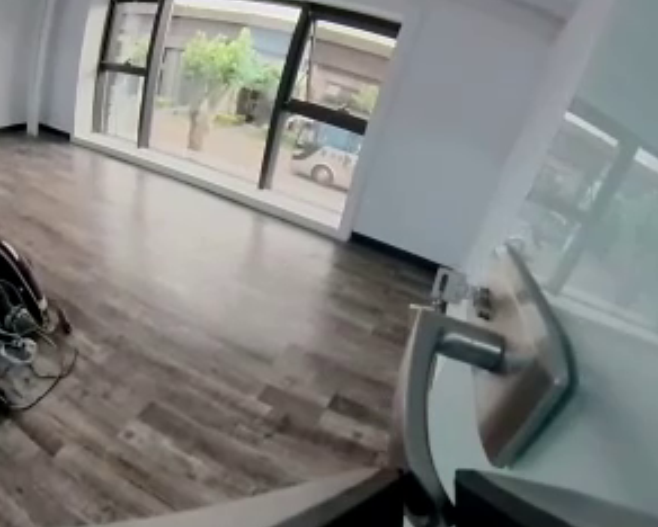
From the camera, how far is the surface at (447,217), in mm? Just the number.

2412

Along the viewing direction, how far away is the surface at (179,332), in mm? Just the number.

1570

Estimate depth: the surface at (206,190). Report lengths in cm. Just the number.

322.7

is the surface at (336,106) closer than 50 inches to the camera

No

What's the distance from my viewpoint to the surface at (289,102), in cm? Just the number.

294.7

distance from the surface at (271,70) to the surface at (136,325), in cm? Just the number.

238.9

